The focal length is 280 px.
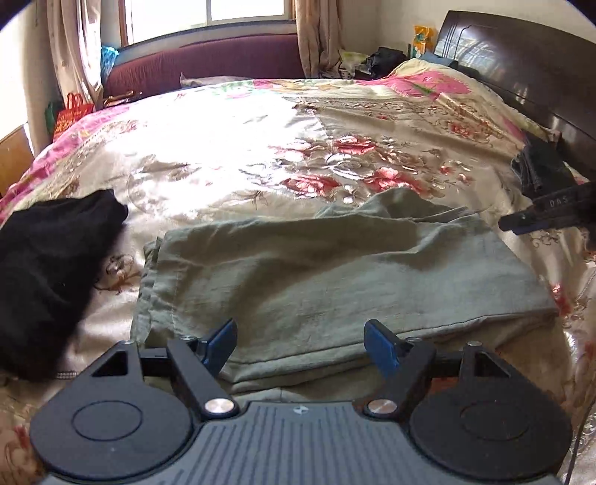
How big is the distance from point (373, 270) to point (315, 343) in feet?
0.269

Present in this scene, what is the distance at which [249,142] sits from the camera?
494mm

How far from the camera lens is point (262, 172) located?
0.398 metres

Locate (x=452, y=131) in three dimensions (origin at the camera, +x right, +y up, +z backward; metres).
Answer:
(0.448, 0.381, -0.668)

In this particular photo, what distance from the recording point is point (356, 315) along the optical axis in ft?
0.576

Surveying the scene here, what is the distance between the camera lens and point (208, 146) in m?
0.473

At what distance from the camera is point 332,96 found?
82.1 cm

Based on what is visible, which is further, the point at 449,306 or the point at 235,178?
the point at 235,178

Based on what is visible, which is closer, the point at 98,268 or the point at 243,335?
the point at 243,335

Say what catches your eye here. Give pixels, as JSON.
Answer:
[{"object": "headboard", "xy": [522, 64]}]

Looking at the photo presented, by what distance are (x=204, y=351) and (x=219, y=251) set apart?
124mm

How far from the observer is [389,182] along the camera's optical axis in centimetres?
39.0

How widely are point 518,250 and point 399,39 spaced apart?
2279 mm

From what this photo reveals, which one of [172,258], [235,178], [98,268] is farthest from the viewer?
[235,178]

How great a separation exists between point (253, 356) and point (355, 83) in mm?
1351

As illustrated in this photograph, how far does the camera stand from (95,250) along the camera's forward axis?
0.804 ft

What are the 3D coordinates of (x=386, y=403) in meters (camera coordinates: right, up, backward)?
(0.021, -0.035, -0.060)

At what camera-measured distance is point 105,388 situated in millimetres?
56
